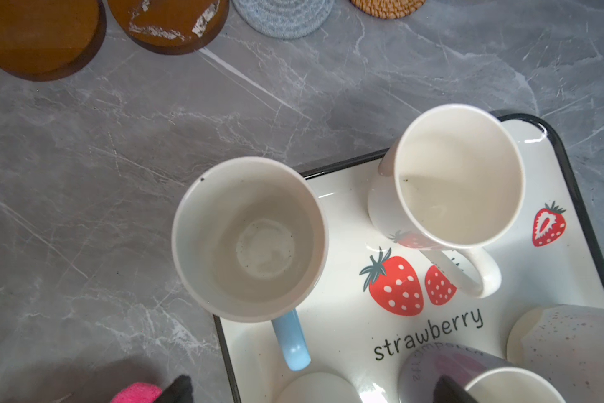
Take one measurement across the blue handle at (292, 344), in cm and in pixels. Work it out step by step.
Physical size: about 3.2 cm
Edges: (283, 315), (300, 369)
Size in pixels = sqrt((300 - 283)^2 + (369 - 315)^2) = 57 px
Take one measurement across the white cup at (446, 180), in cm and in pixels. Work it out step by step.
Physical size: about 8.2 cm
Edges: (395, 143), (509, 227)
Size in pixels = sqrt((509 - 395)^2 + (227 - 143)^2) = 142 px
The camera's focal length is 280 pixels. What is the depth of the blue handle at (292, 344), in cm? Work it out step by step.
Depth = focal length * physical size / size in pixels = 280 * 3.2 / 57 = 15.7 cm
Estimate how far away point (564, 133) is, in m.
0.30
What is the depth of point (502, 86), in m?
0.29
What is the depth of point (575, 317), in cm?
21.2
